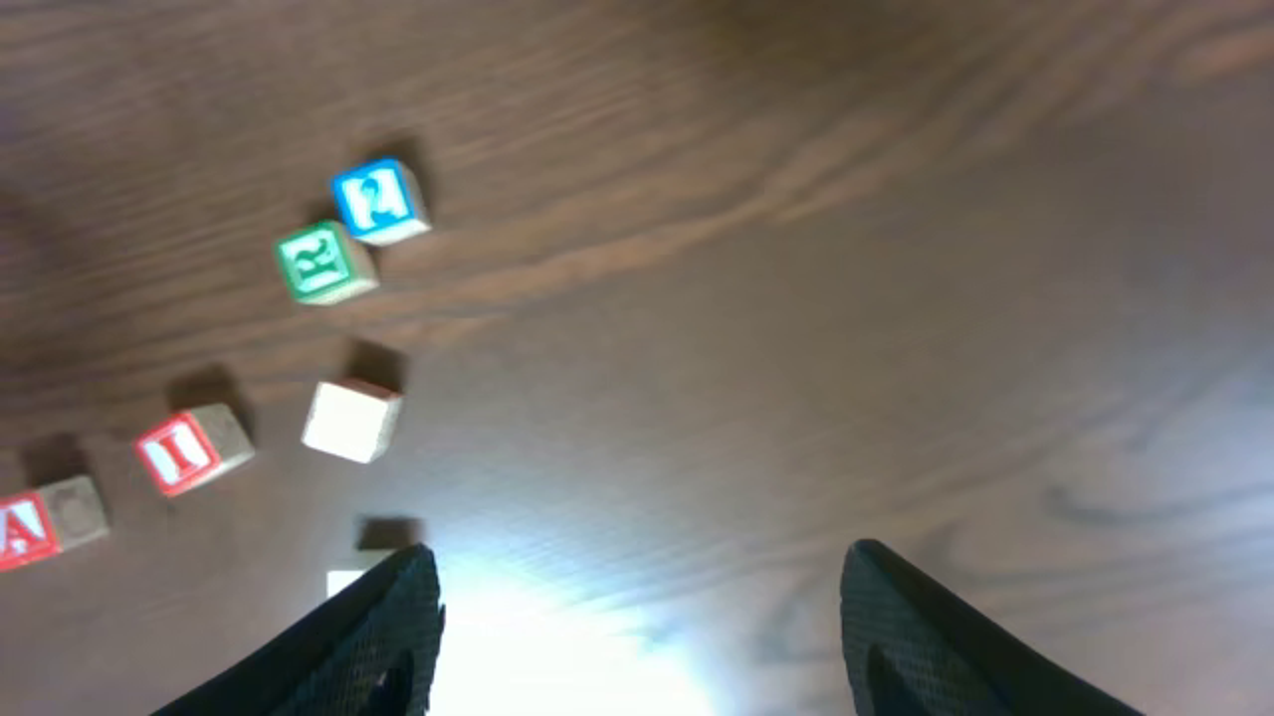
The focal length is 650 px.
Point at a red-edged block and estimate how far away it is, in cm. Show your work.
Pixel: (180, 456)
Edges: (161, 427), (196, 484)
Span in the image = √((196 - 161)² + (484 - 427)²) = 67 px
Actual span ≈ 3.1 cm
Depth = focal length · actual span / span in the image = 650 · 3.1 / 67 = 30.1 cm
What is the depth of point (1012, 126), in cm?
33.3
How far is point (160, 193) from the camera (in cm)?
31.6
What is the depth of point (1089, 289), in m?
0.339
